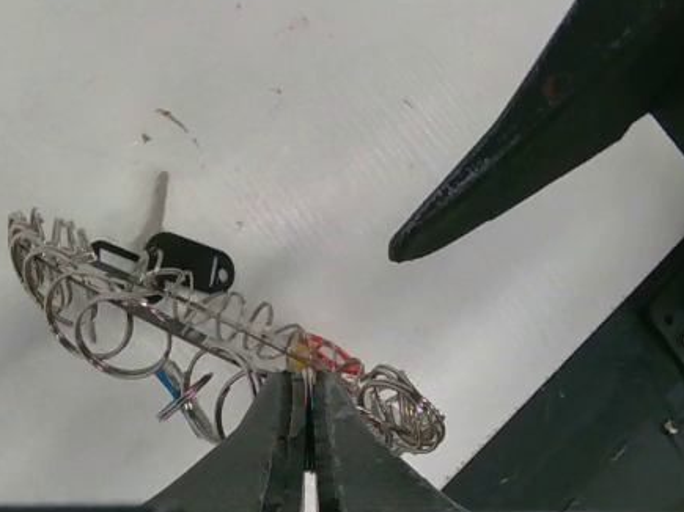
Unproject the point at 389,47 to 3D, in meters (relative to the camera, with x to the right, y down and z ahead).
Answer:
(0.025, -0.114, 0.384)

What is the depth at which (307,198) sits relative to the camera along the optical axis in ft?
1.168

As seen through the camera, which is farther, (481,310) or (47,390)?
(481,310)

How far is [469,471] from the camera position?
14.18 inches

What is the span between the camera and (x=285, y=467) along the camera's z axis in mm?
91

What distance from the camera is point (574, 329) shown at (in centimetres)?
39.4

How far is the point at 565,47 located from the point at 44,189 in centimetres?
25.5

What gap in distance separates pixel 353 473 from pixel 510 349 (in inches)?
12.04

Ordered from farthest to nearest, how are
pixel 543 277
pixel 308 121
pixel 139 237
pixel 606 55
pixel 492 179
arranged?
pixel 543 277
pixel 308 121
pixel 139 237
pixel 492 179
pixel 606 55

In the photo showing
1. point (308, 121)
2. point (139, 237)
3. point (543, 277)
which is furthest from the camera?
point (543, 277)

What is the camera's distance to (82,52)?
0.331 m

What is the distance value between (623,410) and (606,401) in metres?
0.013

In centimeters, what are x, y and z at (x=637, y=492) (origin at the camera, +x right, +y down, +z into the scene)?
(17.1, 13.7, 39.0)

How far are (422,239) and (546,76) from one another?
0.149 feet

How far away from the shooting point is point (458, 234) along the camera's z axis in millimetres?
170

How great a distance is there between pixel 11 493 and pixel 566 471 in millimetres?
287

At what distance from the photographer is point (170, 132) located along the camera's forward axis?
33.9 cm

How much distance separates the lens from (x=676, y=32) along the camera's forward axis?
0.456 feet

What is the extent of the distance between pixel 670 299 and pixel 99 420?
1.077 feet

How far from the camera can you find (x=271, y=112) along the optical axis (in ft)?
1.172

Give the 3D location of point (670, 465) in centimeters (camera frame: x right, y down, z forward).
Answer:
(19.3, 12.4, 39.9)

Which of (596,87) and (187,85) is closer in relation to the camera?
(596,87)

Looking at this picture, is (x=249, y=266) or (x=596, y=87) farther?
(x=249, y=266)
